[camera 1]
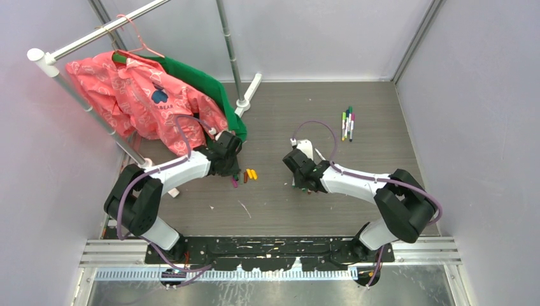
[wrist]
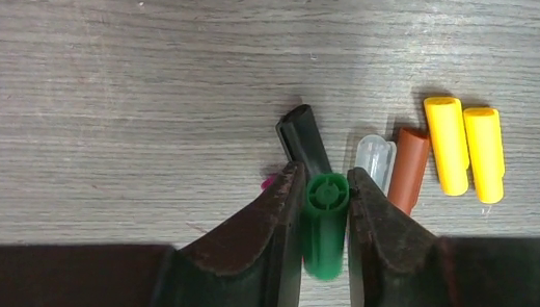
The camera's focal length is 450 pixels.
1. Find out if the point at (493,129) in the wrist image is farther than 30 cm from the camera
no
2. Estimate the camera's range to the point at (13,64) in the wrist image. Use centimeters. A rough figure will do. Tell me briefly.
Roughly 15 cm from the viewpoint.
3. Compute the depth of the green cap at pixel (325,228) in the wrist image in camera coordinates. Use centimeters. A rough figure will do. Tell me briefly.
About 13 cm.
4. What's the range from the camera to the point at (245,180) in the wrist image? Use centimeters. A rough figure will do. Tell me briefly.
18 cm.
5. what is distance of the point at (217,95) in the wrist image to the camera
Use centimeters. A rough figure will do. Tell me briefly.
The point at (217,95) in the wrist image sits about 16 cm away.
